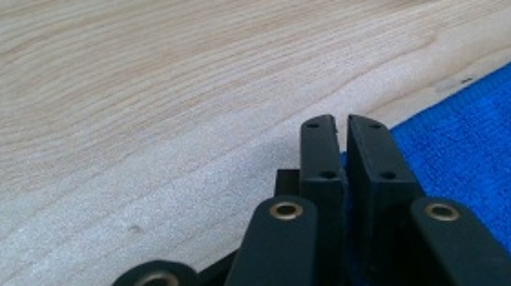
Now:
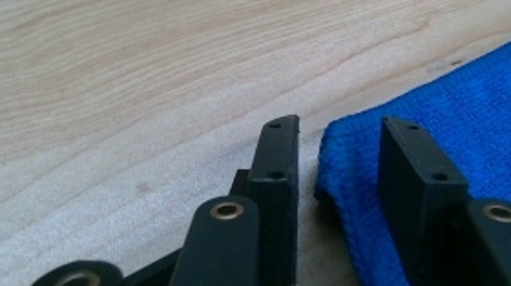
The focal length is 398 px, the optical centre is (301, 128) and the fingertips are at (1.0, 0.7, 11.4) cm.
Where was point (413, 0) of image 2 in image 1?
[419, 13]
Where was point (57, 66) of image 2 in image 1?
[44, 96]
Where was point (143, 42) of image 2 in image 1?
[135, 67]
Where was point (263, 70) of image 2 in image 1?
[263, 94]
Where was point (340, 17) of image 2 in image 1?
[343, 33]
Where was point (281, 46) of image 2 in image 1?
[282, 67]
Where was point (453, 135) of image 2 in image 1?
[463, 160]
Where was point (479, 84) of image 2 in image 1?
[489, 103]
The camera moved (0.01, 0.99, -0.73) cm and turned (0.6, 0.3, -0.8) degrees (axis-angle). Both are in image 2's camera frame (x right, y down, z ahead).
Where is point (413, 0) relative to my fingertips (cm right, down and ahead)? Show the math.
Match in image 1: (419, 13)
Lens distortion: small
With the camera's turn undone = (419, 13) rotated by (-0.6, -0.3, 0.8) degrees = (418, 19)
Parallax in y = 19 - 0 = 19 px
Pixels from centre = 19 - 128 = -109 px
Depth = (focal length * move down - pixels from centre * move ahead) / parallax = (398 * 0.99 - (-109) * (-0.73)) / 19 = (394.02 - 79.57) / 19 = 314.45 / 19 = 16.6 cm
Right of the camera = (x - centre x) * depth / focal length = (413 - 301) * 16.6 / 398 = 4.7 cm
Down from the camera = (y - centre y) * depth / focal length = (0 - 128) * 16.6 / 398 = -5.3 cm
From the fingertips = (right, down, depth) - fingertips = (4.7, -5.3, 16.6) - (1.0, 0.7, 11.4) = (3.7, -6.0, 5.2) cm
Between the fingers? no
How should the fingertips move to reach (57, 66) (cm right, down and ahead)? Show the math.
Match in image 1: (44, 96)
Lens distortion: small
With the camera's turn undone = (44, 96) rotated by (-0.6, -0.3, 0.8) degrees = (42, 96)
Parallax in y = 96 - 66 = 30 px
Pixels from centre = 96 - 128 = -32 px
Depth = (focal length * move down - pixels from centre * move ahead) / parallax = (398 * 0.99 - (-32) * (-0.73)) / 30 = (394.02 - 23.36) / 30 = 370.66 / 30 = 12.4 cm
Right of the camera = (x - centre x) * depth / focal length = (57 - 301) * 12.4 / 398 = -7.6 cm
Down from the camera = (y - centre y) * depth / focal length = (66 - 128) * 12.4 / 398 = -1.9 cm
From the fingertips = (right, down, depth) - fingertips = (-7.6, -1.9, 12.4) - (1.0, 0.7, 11.4) = (-8.6, -2.6, 1.0) cm
Between the fingers? no
